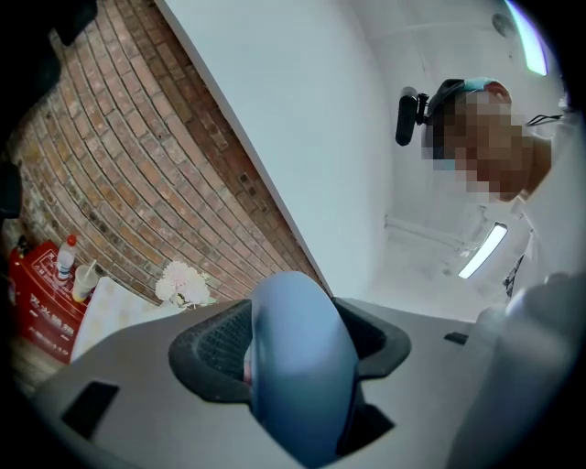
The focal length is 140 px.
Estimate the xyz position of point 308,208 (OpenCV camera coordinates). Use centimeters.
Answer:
(8.2, -14.3, 76.8)

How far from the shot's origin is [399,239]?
2304 mm

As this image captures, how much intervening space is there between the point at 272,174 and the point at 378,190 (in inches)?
55.40

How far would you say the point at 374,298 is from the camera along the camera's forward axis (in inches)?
116.57

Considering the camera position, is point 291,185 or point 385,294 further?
point 385,294

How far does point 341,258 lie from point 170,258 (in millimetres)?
1301

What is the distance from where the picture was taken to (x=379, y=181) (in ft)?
4.518

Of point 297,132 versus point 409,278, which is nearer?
point 297,132

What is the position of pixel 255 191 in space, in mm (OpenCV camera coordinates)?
(-200, -224, 708)

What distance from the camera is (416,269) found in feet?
7.615

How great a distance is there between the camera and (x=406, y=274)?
248.0 cm

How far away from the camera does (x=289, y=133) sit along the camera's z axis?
1.772 feet

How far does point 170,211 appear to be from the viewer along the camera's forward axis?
473mm

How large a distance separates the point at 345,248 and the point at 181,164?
1338 mm

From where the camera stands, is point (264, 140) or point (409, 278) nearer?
point (264, 140)

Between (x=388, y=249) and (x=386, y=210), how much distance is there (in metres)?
1.165

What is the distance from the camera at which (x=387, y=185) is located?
1.620 metres

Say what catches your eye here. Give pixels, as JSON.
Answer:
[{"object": "plate", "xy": [298, 366]}]
